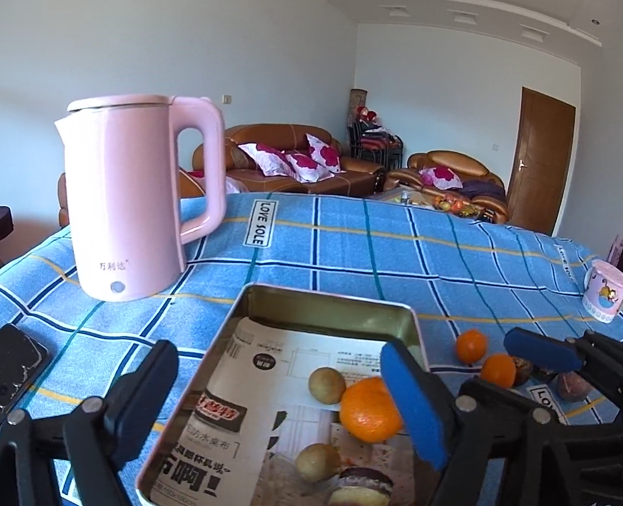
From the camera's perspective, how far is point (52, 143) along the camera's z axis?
4.259ft

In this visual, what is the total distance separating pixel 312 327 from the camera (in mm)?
269

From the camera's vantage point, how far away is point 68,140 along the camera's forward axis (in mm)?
198

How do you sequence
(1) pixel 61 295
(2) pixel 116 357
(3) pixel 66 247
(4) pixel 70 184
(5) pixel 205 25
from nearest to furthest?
(2) pixel 116 357, (4) pixel 70 184, (1) pixel 61 295, (3) pixel 66 247, (5) pixel 205 25

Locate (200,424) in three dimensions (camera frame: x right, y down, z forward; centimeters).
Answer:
(-6.9, 11.1, 15.8)

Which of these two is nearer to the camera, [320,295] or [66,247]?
[320,295]

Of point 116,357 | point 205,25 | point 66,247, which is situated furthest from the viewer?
point 205,25

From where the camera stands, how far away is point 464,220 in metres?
0.487

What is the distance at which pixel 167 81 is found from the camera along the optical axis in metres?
1.869

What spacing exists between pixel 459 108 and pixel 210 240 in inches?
170.13

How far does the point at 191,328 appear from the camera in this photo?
24.9 centimetres

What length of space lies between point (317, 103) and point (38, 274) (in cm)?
385.9

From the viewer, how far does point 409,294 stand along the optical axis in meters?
0.343

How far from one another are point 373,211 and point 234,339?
1.017 feet

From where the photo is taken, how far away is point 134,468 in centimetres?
11.8

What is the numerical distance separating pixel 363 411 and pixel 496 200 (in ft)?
11.798

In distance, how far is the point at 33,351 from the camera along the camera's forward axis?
0.162 metres

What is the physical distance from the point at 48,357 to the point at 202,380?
0.159 metres

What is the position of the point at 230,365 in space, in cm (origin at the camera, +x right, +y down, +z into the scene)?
(-6.2, 8.8, 21.3)

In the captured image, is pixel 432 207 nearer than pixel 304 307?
No

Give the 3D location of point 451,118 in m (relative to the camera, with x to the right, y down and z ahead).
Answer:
(2.037, -1.909, 3.569)

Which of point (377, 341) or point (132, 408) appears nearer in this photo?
point (132, 408)

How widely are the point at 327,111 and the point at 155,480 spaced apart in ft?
13.832
